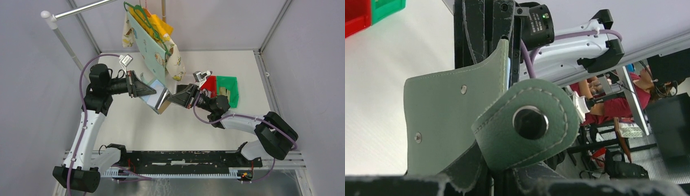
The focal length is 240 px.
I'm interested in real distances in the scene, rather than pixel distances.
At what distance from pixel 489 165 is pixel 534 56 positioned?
0.333 metres

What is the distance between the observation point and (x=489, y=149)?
83 mm

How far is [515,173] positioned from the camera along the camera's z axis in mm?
75

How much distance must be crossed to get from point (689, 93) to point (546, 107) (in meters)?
5.190

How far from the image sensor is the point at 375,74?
472 mm

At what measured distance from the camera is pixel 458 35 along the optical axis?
252 mm

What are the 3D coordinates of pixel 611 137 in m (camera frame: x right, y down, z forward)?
(1.621, 0.678, 4.335)

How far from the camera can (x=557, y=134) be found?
74 millimetres

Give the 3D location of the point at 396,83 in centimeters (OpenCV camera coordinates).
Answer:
(-26.1, -3.1, 51.1)

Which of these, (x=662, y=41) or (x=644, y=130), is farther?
(x=644, y=130)

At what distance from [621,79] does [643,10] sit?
15.06 inches

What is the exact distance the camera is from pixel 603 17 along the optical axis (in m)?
0.458

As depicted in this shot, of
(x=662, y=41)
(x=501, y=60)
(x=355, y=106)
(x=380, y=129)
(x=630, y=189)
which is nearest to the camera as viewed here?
(x=630, y=189)

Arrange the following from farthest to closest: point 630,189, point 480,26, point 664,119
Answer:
point 664,119
point 480,26
point 630,189

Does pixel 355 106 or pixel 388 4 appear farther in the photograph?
pixel 388 4

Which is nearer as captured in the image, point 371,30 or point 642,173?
point 371,30

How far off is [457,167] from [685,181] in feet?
15.446

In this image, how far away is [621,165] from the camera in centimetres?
394.2

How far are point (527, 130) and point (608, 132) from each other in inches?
185.82

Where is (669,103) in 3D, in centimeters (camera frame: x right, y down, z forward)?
(267.6, 9.4, 447.5)

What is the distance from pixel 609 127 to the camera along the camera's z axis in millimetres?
4503

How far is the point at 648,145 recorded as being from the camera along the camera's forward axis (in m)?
4.320

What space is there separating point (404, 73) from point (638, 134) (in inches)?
134.35
